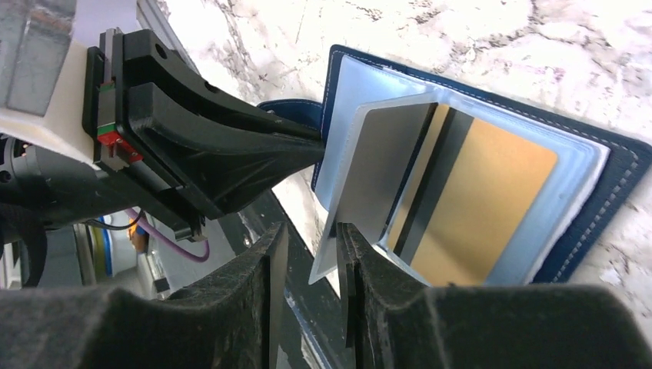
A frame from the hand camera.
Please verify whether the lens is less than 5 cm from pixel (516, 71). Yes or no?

no

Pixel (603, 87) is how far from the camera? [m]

about 0.112 m

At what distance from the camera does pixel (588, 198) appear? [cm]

about 11.4 cm

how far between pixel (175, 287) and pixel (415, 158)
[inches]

about 26.1 in

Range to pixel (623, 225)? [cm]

about 11.4 cm

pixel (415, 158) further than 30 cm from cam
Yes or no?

no

